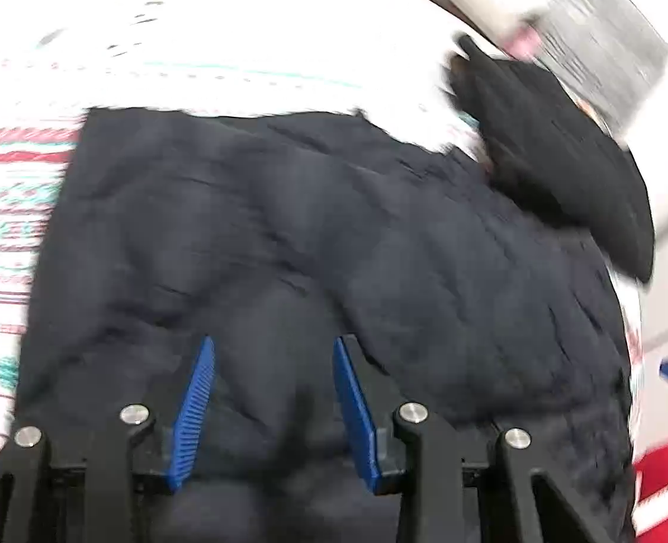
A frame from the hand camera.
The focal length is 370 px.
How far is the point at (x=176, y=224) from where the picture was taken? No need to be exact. 6 in
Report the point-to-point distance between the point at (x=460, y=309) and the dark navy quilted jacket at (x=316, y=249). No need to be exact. 3 in
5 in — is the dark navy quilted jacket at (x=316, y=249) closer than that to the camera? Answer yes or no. no
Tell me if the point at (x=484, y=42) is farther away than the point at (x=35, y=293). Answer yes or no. yes
